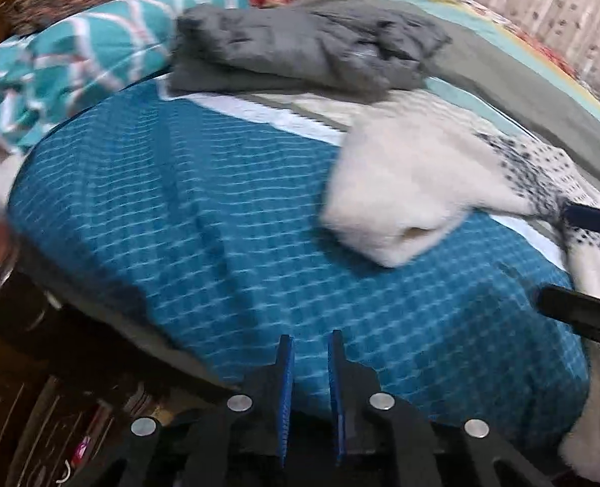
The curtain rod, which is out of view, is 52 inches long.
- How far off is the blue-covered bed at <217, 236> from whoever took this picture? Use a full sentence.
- The camera sees the blue-covered bed at <217, 236> at a depth of 19.2cm.
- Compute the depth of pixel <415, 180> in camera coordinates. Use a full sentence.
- The range from the camera to pixel <415, 180> is 23.6cm.
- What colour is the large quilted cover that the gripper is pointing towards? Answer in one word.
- Blue
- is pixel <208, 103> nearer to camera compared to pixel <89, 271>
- no
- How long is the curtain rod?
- The curtain rod is 52 inches long.
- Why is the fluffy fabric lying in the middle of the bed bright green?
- It isn't bright green; the fluffy fabric is a cream or off-white colour.
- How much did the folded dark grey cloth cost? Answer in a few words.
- Can't tell from the photo.
